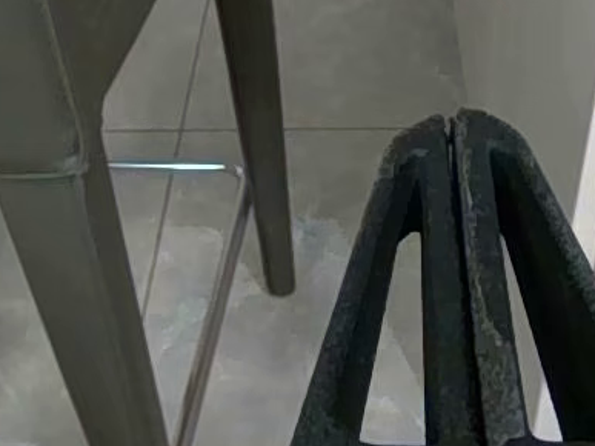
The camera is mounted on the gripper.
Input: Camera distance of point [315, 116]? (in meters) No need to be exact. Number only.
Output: 1.3
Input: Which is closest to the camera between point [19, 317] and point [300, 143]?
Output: point [19, 317]
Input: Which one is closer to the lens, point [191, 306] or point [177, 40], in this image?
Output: point [191, 306]
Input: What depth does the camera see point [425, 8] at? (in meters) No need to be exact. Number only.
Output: 1.5
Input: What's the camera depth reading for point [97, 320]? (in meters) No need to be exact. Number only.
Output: 0.5
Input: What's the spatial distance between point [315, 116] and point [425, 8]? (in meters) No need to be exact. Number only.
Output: 0.3
